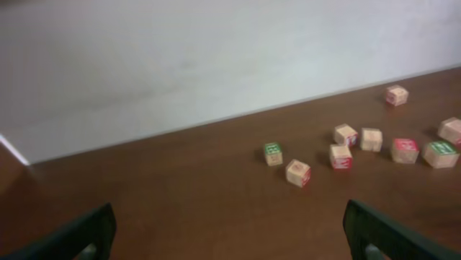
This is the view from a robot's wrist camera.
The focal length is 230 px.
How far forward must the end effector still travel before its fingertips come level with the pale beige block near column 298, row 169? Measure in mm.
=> 271 millimeters
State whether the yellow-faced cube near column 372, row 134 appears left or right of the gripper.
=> right
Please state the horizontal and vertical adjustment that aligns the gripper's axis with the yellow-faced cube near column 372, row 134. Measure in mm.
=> right: 272 millimeters, then down: 132 millimeters
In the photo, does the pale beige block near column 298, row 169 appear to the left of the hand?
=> no
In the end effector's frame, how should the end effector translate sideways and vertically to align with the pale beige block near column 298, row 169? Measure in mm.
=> right: 119 millimeters, then down: 172 millimeters
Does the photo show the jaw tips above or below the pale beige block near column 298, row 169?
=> below
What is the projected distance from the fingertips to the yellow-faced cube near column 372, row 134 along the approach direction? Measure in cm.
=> 32.9 centimeters
